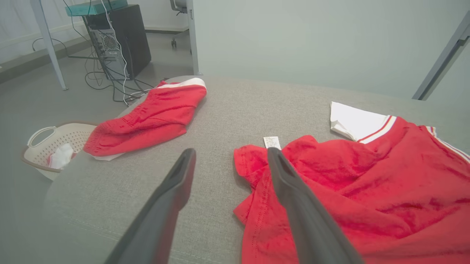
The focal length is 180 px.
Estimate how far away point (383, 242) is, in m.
0.188
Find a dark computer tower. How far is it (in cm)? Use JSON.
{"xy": [125, 15], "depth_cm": 125.7}
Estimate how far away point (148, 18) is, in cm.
271.9
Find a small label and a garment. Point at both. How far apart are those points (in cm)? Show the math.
Small label: at (271, 140), depth ≈ 31.5 cm
Garment: at (157, 121), depth ≈ 30.8 cm
Difference in the image plane ≈ 20.0 cm
Depth difference = 31.5 − 30.8 = 0.7 cm
Straight-line distance = √(difference in the image plane² + depth difference²) = √(20.0² + 0.7²) = 20.0 cm
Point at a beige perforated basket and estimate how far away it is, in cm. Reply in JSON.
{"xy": [72, 132], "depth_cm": 75.1}
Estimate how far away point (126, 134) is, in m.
0.306
